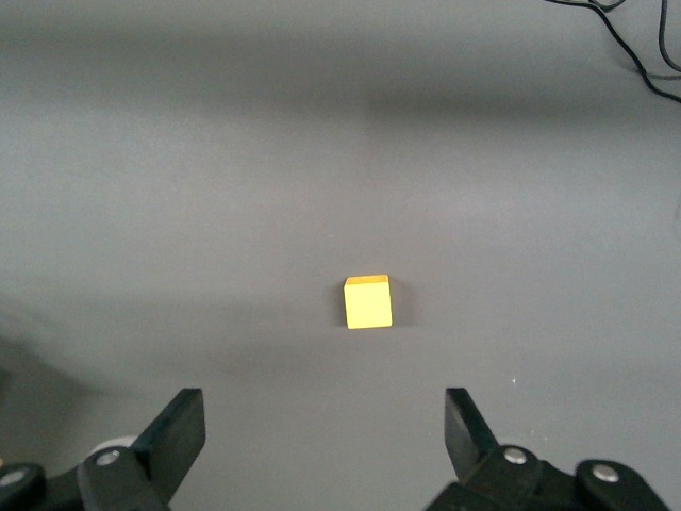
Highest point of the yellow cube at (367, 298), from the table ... 1.9 inches
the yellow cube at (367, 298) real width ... 2.0 inches
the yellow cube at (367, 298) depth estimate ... 18.2 inches
